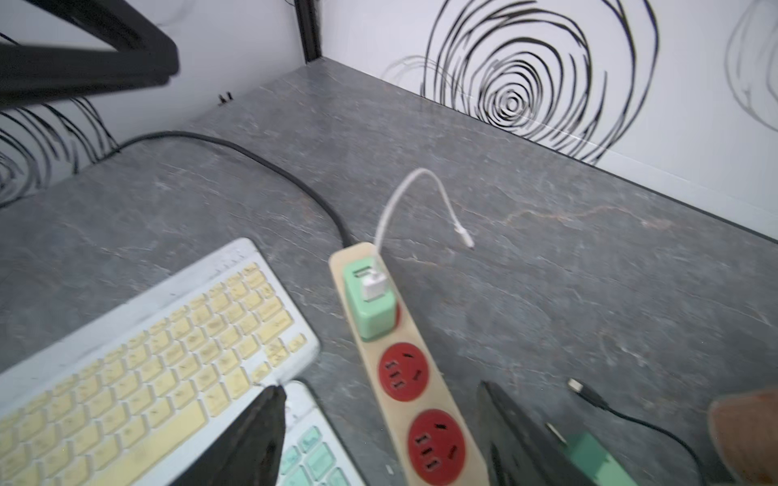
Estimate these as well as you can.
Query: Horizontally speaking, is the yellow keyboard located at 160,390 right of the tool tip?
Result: No.
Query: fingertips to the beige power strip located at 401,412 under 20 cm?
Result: Yes.
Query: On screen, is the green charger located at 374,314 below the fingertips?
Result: No.
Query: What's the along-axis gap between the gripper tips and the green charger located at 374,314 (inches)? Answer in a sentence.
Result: Looking down the gripper's axis, the fingertips are behind the green charger located at 374,314 by 2.8 in.
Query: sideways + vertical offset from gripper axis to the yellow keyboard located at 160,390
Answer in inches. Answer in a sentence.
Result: The alignment correction needed for the yellow keyboard located at 160,390 in the gripper frame is 6.7 in left and 4.0 in down.
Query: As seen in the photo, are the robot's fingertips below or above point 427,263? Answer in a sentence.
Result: In the photo, the robot's fingertips are below point 427,263.
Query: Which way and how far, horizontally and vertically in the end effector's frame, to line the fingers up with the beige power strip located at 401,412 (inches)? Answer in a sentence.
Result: The alignment correction needed for the beige power strip located at 401,412 in gripper coordinates is 0.5 in right and 3.4 in down.
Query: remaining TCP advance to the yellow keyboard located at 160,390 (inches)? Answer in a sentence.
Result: Moving straight along its axis, the tool tip reaches the level of the yellow keyboard located at 160,390 after 3.0 in.
